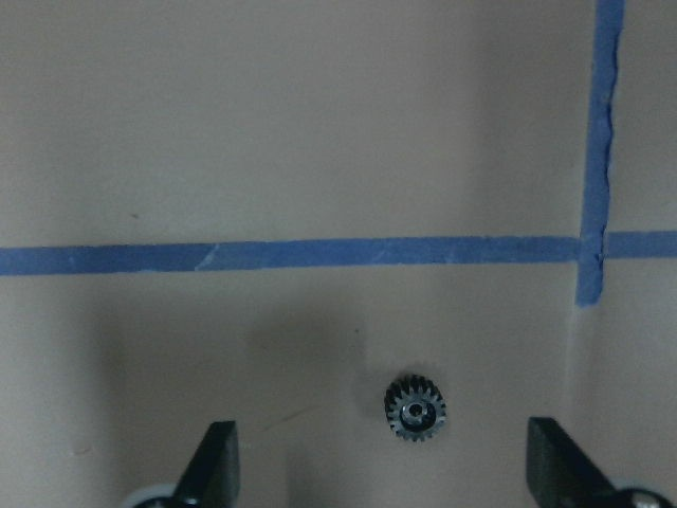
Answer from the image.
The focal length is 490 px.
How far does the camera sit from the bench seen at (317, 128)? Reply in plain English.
Roughly 0.168 m from the viewpoint.

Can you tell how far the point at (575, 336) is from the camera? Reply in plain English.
Depth: 0.184 m.

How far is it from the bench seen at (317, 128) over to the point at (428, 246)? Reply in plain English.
Approximately 0.057 m.

